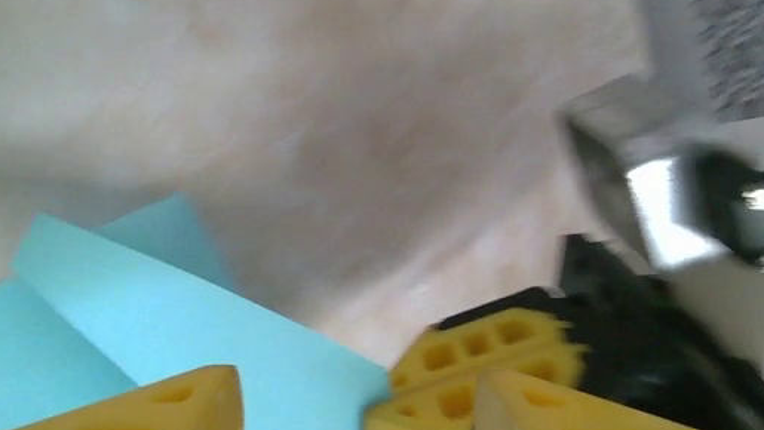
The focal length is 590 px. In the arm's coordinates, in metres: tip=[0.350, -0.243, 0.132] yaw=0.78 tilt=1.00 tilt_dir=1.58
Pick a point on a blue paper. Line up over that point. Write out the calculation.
Blue paper: pixel (160, 321)
Where the gripper would land: (117, 357)
Gap right in the image ~ 0.007 m
Gap up in the image ~ 0.009 m
Image right, in the arm's axes = (cos(yaw), sin(yaw)) = (cos(0.78), sin(0.78)) = (0.711, 0.703)
Image up, in the arm's axes = (-sin(yaw), cos(yaw)) = (-0.703, 0.711)
Move = gap right * image right + gap up * image up = 0.007 * (0.711, 0.703) + 0.009 * (-0.703, 0.711) = (-0.001, 0.011) m
Goal = tip + move = (0.350, -0.243) + (-0.001, 0.011) = (0.349, -0.232) m
Distance to move = sqrt((-0.001)**2 + 0.011**2) = 0.011 m
Lined up before the move (within 0.02 m)? 0.011 < 0.02, so yes
